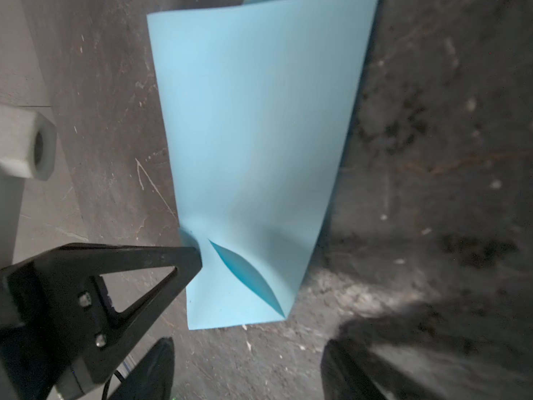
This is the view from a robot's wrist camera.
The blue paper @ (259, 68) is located 0.10 metres from the end effector's fingertips.
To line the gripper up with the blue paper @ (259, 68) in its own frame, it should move 0.01 metres to the right and 0.09 metres up.
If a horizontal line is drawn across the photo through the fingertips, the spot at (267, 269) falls above it.
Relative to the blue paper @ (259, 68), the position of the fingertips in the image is lower.
